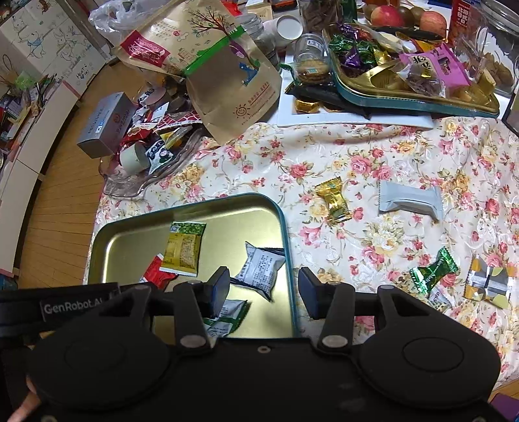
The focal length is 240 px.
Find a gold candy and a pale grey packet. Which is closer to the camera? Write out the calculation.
Gold candy: at (332, 201), depth ≈ 26.6 cm
Pale grey packet: at (410, 203), depth ≈ 23.5 cm
Depths: 23.5 < 26.6
Answer: pale grey packet
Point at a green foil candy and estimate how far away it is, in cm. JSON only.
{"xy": [433, 271], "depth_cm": 20.6}
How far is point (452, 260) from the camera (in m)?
0.209
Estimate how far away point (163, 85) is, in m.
0.408
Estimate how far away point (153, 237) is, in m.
0.326
